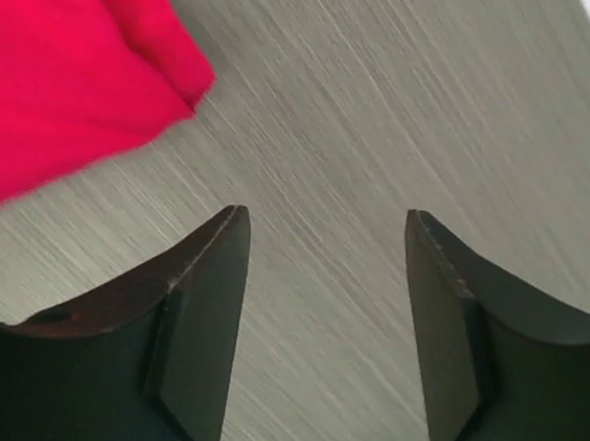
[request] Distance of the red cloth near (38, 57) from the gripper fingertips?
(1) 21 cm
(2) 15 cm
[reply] 1
